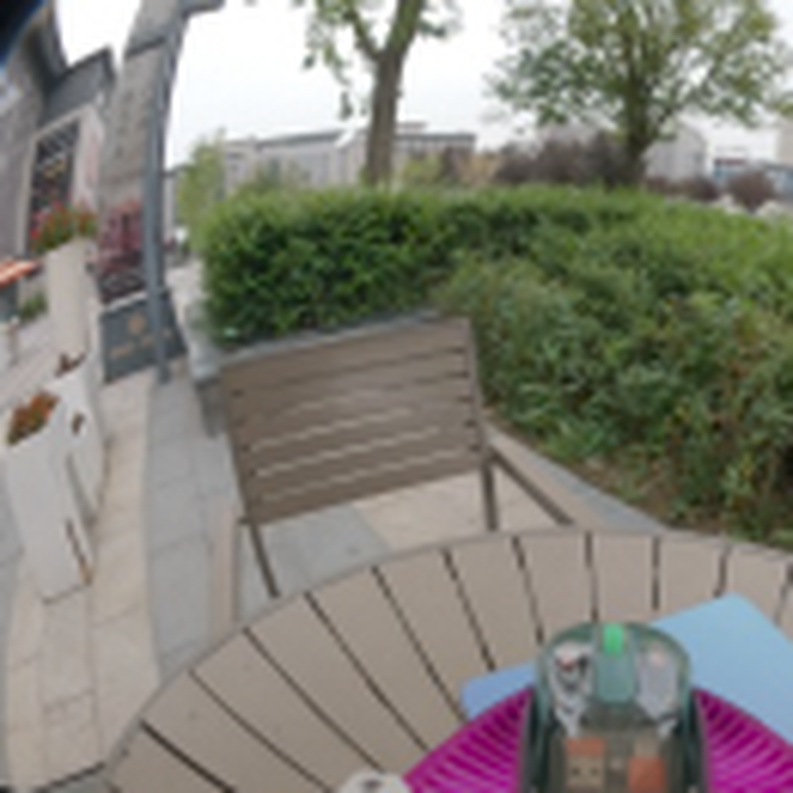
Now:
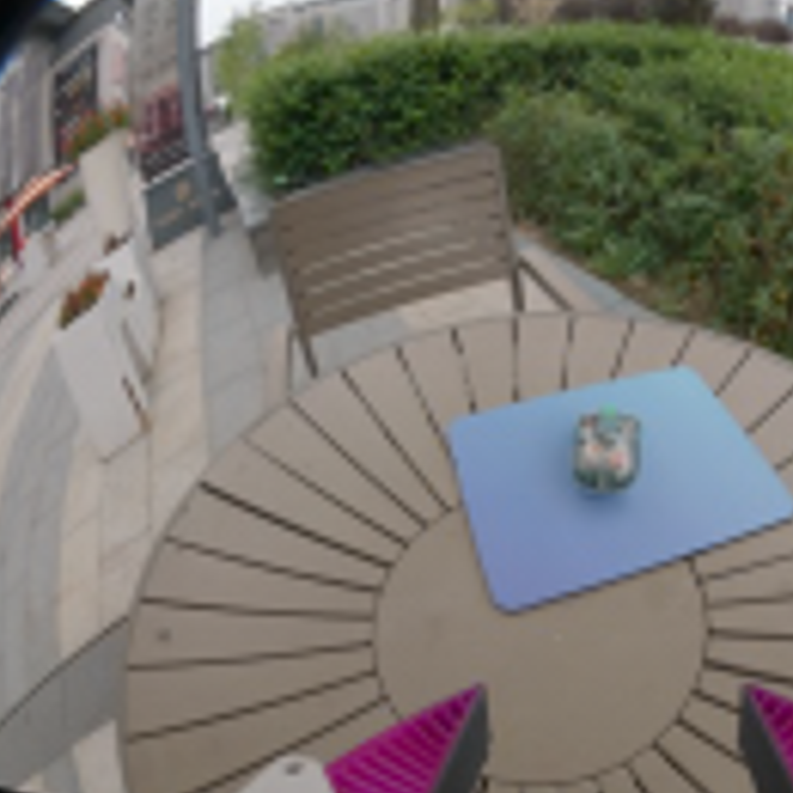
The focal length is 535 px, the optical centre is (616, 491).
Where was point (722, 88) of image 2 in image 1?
[672, 252]
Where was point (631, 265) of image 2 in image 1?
[587, 447]
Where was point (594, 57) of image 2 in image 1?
[542, 223]
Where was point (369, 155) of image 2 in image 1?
[318, 317]
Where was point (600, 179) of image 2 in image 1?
[554, 356]
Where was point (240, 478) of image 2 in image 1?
[191, 728]
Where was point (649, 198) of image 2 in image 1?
[603, 374]
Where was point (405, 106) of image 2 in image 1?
[356, 267]
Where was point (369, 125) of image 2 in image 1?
[320, 283]
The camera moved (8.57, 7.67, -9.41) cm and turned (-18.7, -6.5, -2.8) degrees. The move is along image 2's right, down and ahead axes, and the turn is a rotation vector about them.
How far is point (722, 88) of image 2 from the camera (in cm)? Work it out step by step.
In image 1: (672, 252)
Lens distortion: too large to triangulate
Depth by eye ≈ 209.8 cm
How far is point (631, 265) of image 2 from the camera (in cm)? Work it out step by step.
In image 1: (587, 447)
Lens distortion: too large to triangulate
Depth by eye ≈ 216.9 cm
